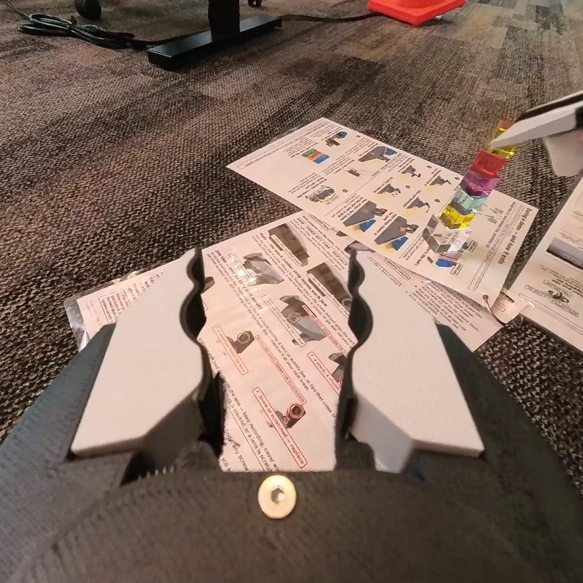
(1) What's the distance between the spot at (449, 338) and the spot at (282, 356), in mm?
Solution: 236
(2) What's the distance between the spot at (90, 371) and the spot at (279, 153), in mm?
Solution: 549
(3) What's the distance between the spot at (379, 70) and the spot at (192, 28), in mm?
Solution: 631
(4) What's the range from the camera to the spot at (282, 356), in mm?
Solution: 313
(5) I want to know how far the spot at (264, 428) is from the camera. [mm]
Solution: 271
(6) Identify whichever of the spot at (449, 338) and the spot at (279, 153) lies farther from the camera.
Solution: spot at (279, 153)
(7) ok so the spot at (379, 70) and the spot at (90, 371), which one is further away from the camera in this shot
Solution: spot at (379, 70)
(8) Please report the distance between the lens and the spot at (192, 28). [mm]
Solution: 986
